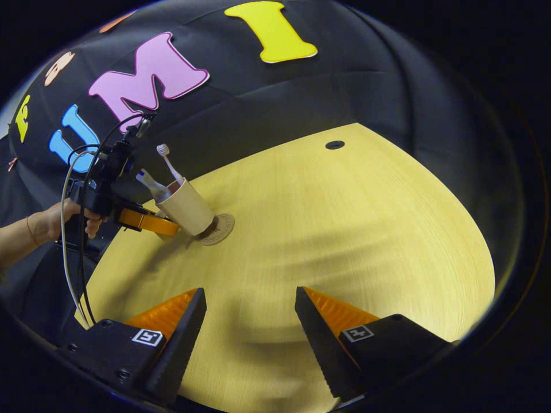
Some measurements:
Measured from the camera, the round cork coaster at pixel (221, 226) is 0.379 m away.
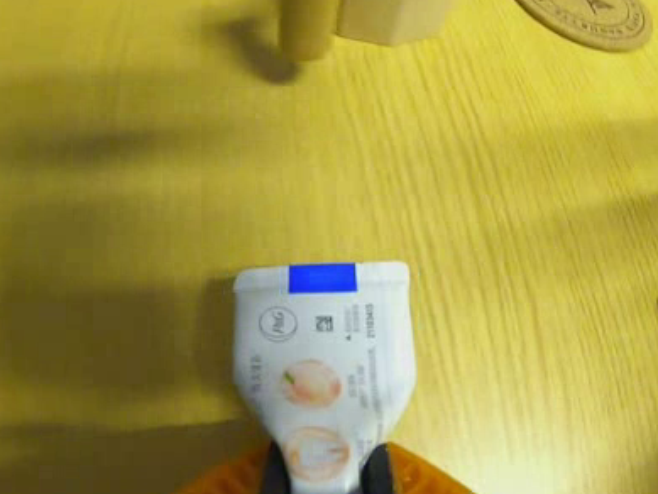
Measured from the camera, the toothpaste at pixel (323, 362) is 0.131 m away.
